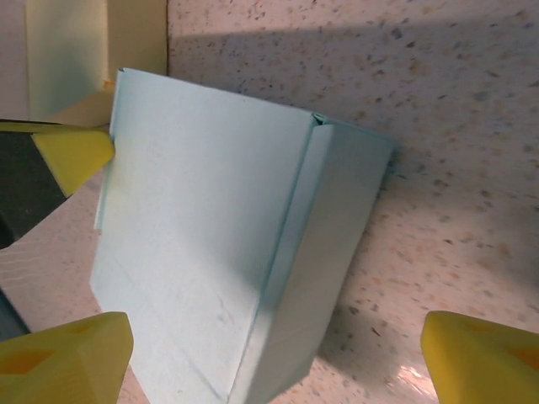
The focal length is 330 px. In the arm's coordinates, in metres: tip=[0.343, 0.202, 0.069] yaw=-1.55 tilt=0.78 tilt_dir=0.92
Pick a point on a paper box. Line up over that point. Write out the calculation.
Paper box: at (238, 197)
Spot straight below the gripper: (361, 285)
Error right in the picture ≈ -0.022 m
Error up in the picture ≈ 0.037 m
Picture right, in the arm's axes = (cos(yaw), sin(yaw)) = (cos(-1.55), sin(-1.55)) = (0.021, -1.000)
Picture up, in the arm's axes = (-sin(yaw), cos(yaw)) = (1.000, 0.021)
Move = error right * picture right + error up * picture up = -0.022 * (0.021, -1.000) + 0.037 * (1.000, 0.021) = (0.037, 0.023) m
Goal = tip + move = (0.343, 0.202) + (0.037, 0.023) = (0.380, 0.225) m
Length of the move = sqrt(0.037^2 + 0.023^2) = 0.044 m
Lined up to begin with (within 0.02 m)? 0.044 >= 0.02, so no
